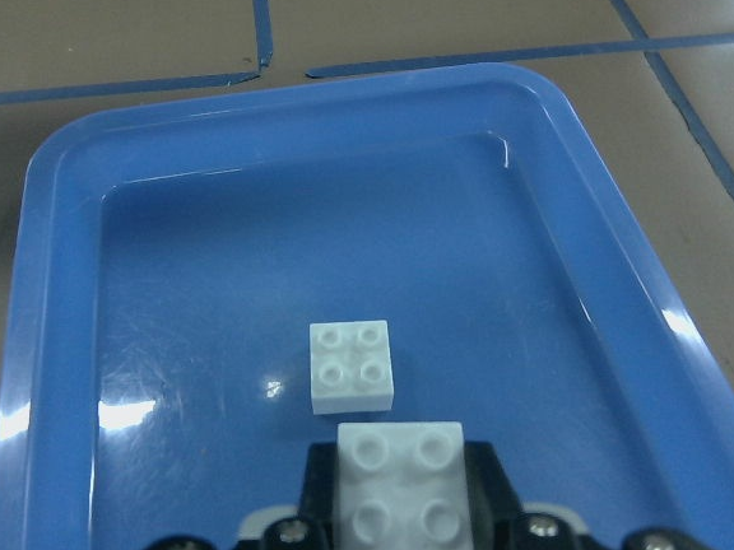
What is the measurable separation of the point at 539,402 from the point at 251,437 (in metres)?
0.117

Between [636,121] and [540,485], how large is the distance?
21.7 cm

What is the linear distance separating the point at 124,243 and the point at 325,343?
115 mm

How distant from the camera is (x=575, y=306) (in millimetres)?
269

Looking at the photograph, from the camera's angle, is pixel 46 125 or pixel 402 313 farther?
pixel 46 125

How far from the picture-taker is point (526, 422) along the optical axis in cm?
24.0

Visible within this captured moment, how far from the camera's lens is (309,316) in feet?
0.857

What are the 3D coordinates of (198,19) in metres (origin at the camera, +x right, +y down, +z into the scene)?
(-0.107, -0.162, 0.370)

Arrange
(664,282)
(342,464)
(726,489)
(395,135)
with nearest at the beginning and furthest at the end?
(342,464)
(726,489)
(664,282)
(395,135)

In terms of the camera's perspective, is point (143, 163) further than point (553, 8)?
No

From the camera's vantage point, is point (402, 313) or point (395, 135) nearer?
point (402, 313)

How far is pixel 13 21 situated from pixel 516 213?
0.322 m

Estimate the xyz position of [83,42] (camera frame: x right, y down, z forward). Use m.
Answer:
(-0.171, -0.140, 0.351)

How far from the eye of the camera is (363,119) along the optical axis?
0.990 ft

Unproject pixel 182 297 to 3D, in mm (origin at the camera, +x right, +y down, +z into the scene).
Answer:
(-82, 10, 263)

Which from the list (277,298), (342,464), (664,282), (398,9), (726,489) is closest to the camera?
(342,464)

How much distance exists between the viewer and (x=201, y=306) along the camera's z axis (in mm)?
261

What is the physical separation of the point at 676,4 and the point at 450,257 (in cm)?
26.5

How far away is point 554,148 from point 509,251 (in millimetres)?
55

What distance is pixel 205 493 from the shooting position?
220 millimetres

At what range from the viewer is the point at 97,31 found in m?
0.357

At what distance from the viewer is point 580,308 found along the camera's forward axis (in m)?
0.269

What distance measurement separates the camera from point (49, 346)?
228 mm
